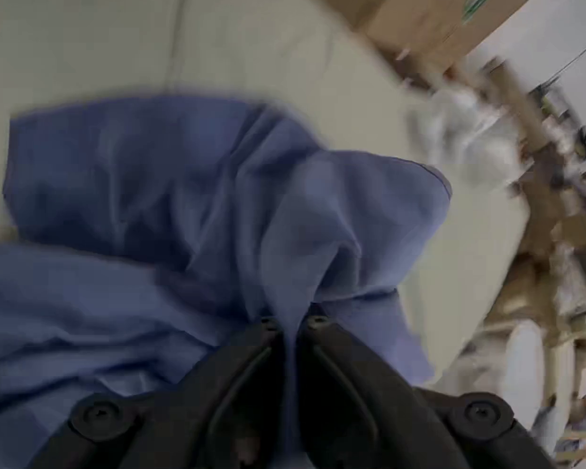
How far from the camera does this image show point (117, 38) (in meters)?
0.187

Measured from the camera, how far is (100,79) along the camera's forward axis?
169 mm

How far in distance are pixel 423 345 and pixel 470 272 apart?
16.6cm

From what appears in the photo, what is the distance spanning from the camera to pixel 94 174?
5.41 inches

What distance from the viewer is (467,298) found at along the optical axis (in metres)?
0.318

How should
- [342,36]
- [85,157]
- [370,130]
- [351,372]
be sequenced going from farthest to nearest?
[342,36] > [370,130] > [85,157] > [351,372]

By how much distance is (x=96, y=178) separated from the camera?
13.8cm

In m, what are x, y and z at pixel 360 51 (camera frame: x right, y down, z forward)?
(0.135, -0.352, 0.430)

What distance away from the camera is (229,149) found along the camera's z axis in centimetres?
18.0

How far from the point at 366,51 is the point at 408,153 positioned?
0.262 meters

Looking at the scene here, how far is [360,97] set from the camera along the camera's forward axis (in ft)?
1.146

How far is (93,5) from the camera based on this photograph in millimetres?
179

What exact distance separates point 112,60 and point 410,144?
404 millimetres

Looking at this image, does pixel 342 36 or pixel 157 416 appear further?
pixel 342 36

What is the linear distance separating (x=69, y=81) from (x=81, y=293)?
7.30 inches

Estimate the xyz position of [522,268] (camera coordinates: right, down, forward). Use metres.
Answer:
(0.861, 0.165, 0.780)

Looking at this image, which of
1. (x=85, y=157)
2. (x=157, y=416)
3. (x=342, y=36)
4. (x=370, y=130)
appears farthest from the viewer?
(x=342, y=36)

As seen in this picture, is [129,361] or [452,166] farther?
[452,166]

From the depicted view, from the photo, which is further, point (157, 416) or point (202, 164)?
point (202, 164)

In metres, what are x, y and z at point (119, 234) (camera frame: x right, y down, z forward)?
(-0.104, 0.003, 0.141)

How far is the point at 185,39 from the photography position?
0.229m

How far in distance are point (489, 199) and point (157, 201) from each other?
607 millimetres

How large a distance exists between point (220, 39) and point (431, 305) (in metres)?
0.394
